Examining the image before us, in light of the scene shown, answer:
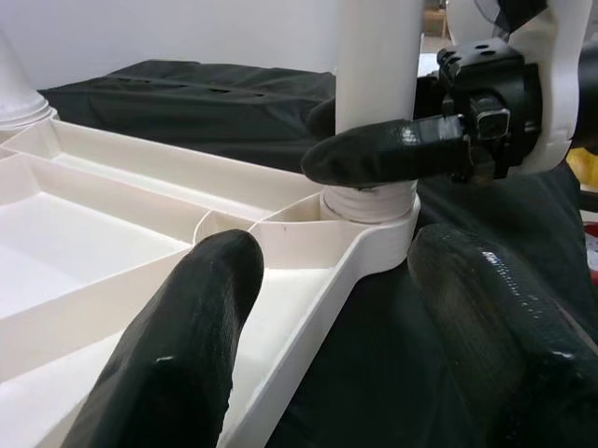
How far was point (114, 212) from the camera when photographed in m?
0.25

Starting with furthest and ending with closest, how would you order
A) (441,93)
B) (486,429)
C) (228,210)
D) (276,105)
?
1. (276,105)
2. (228,210)
3. (441,93)
4. (486,429)

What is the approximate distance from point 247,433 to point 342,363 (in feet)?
0.20

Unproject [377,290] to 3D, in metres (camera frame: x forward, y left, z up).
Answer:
(0.201, -0.040, -0.036)

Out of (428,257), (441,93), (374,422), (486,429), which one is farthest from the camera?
(441,93)

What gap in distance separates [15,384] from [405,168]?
7.26 inches

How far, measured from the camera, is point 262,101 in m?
0.42

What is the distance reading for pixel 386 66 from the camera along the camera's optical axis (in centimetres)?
16.6

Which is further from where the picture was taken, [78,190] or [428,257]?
[78,190]

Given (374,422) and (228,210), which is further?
(228,210)

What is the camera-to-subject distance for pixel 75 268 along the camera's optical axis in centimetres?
21.5

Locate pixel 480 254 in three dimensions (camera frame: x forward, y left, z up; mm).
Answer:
(73, -35, -6)

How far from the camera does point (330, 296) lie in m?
0.16

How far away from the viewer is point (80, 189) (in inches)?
10.32

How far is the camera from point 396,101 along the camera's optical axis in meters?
0.17

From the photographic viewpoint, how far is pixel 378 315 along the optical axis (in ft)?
0.61

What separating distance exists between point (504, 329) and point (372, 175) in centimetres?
11.5

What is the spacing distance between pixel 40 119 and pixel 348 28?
10.74 inches

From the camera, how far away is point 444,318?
0.08 meters

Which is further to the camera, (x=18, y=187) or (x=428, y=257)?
(x=18, y=187)

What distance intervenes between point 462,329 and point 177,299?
0.05m

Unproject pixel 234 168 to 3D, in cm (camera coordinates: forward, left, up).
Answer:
(24.6, 4.3, 3.5)

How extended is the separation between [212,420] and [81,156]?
0.31m
